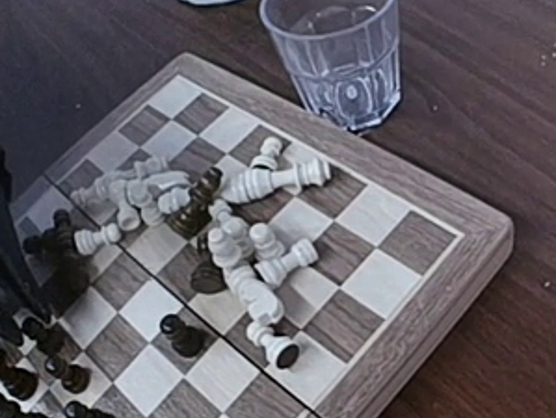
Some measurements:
So how far away from us is pixel (x=294, y=378) in this picture? Answer in a sentence.

Its depth is about 297 mm.

So how far away from us is pixel (x=436, y=41) in this picture? Answer in a sentence.

Its depth is about 450 mm.

So how far away from us is pixel (x=473, y=275) in this picture? Answer in a sentence.

Its depth is about 306 mm.

So how far away from us is pixel (x=478, y=23) in this picture? Answer in a sentence.

Its depth is about 451 mm.

So how far away from us is pixel (x=482, y=340) in this picture? Answer in a sentence.

Its depth is about 308 mm.

So how far away from us is pixel (x=12, y=52) in this picture? Answer in a sentence.

Its depth is about 615 mm.

